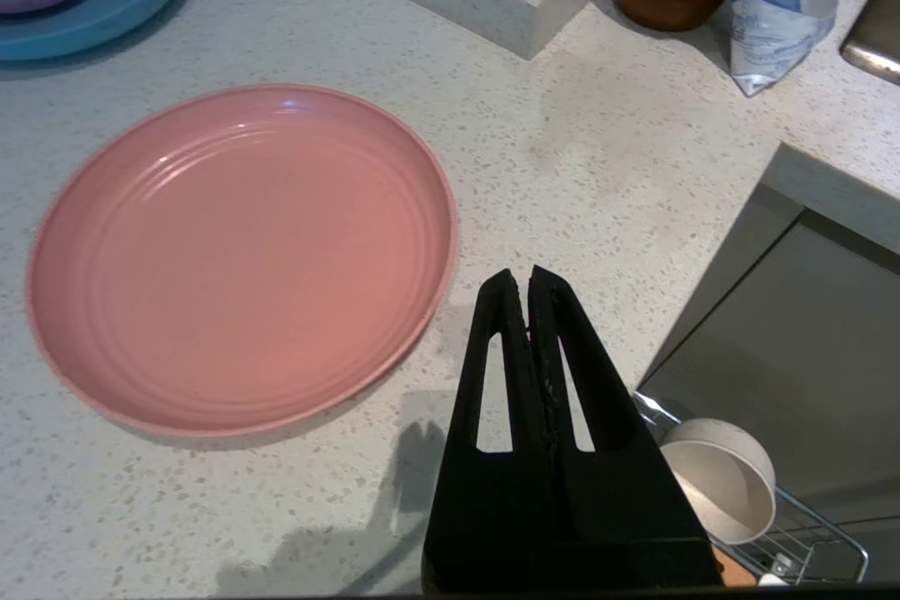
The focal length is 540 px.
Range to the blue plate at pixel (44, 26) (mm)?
Looks like 347 millimeters.
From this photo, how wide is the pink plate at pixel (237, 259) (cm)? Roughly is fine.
Looks like 20 centimeters.
